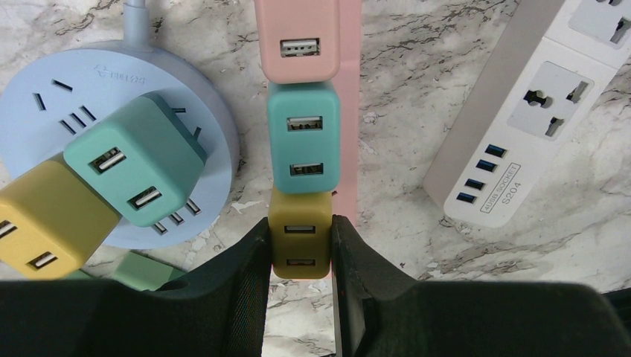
Query: i need the depth for the yellow plug at (58, 219)
No need to be exact. Reply in plain English.
Result: Along the camera's viewing axis, the yellow plug at (58, 219) is 0.13 meters out.
Query: Tell me if the teal plug at (303, 104) would slide into a 0.04 meters opening without touching the sides.
Result: yep
Query: Work out how far the yellow plug at (58, 219) is from the teal plug at (303, 104). No need to be exact. Reply in plain English.
Result: Between the yellow plug at (58, 219) and the teal plug at (303, 104), the distance is 0.11 meters.
